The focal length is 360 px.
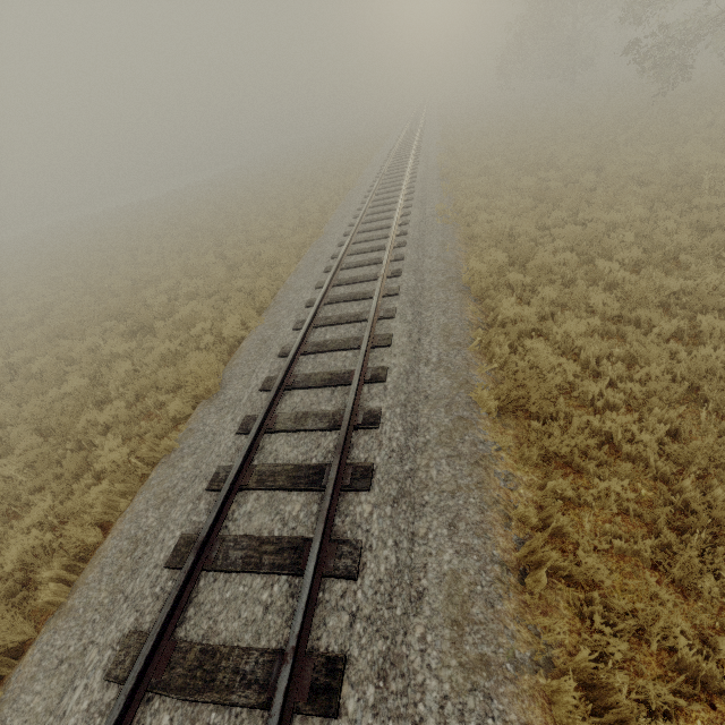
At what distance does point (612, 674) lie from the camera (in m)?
3.19

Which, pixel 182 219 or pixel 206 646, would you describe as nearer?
pixel 206 646

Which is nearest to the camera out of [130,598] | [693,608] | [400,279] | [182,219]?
[693,608]

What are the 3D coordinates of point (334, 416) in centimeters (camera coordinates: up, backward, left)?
(-88, -595, 46)

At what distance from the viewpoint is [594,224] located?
10180 mm

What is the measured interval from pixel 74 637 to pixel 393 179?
2072 centimetres

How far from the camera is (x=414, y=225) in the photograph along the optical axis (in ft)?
42.2

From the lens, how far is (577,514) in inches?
181

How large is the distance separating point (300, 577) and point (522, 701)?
7.66 feet

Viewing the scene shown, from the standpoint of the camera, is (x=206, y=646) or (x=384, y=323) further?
(x=384, y=323)

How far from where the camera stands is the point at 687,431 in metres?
4.73

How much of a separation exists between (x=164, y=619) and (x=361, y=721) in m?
2.25

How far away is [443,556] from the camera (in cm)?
405

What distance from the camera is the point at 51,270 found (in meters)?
22.4

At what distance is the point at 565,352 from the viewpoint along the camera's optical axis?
692cm

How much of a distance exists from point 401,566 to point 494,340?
453 cm

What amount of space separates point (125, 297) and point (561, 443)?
15.0 meters

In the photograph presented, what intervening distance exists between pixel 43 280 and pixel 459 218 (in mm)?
23815

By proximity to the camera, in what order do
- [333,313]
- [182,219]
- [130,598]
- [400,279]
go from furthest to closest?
[182,219] → [400,279] → [333,313] → [130,598]

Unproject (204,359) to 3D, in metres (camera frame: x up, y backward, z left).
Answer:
(0.07, -8.81, 3.84)

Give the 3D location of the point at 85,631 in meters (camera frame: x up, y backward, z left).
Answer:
(-3.19, -4.30, 3.29)

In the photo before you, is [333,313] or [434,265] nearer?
[333,313]

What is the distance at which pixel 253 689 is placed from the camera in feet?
10.9
